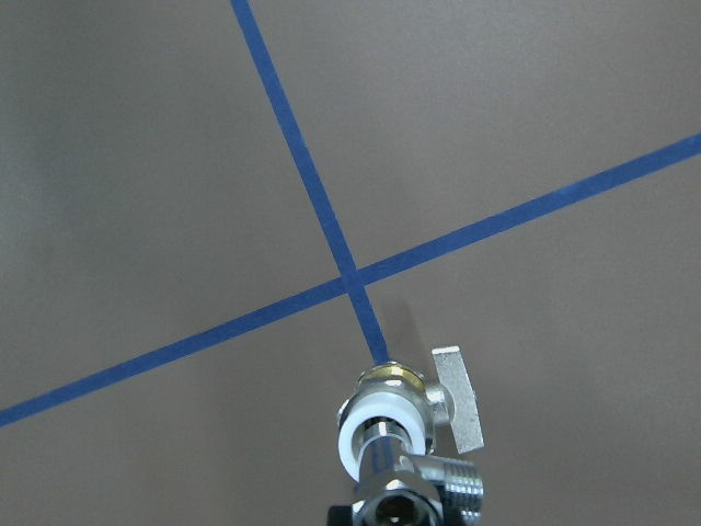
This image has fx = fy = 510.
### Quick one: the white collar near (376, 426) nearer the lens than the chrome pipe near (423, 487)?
No.

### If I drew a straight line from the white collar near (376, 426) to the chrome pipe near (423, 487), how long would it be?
5.7 centimetres.

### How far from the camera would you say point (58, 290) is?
32.4 centimetres.

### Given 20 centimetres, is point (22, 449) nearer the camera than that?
No.

